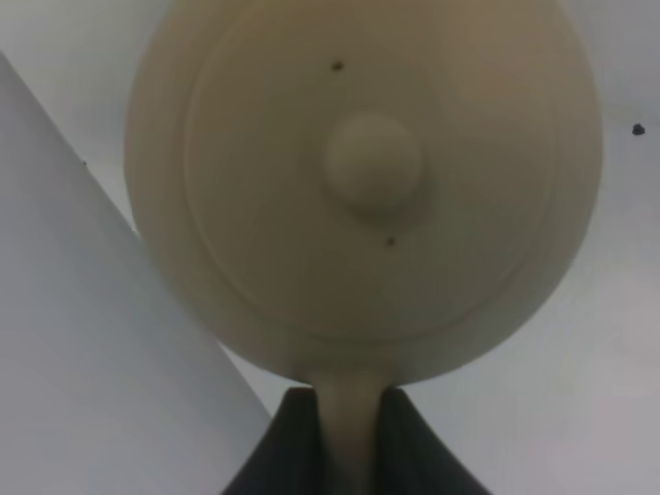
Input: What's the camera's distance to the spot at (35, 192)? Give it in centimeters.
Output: About 26.3 cm from the camera.
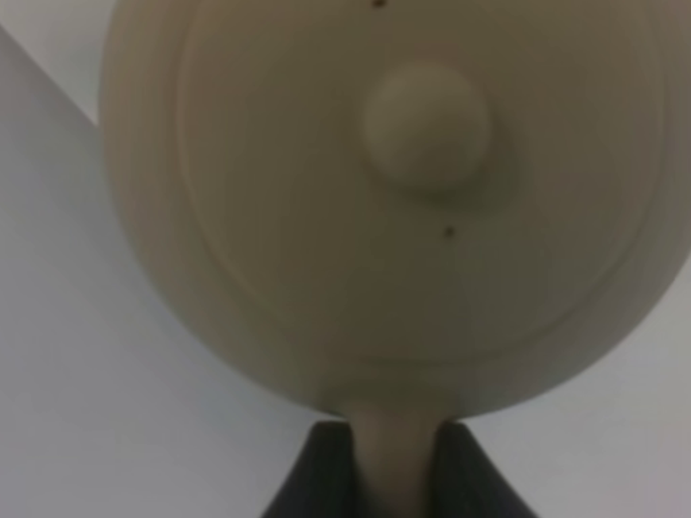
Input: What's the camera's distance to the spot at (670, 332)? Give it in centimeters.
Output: About 21.8 cm from the camera.
